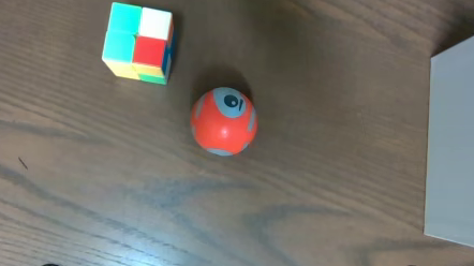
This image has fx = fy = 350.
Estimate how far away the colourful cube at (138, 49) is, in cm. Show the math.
Physical size: about 6.3 cm
Edge pixels: (133, 79), (146, 7)
Size in pixels = sqrt((146 - 133)^2 + (79 - 7)^2) = 73 px
Distance = focal length * physical size / size in pixels = 350 * 6.3 / 73 = 30.2 cm
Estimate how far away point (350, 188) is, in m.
0.347
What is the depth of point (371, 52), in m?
0.356
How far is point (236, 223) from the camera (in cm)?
33.5
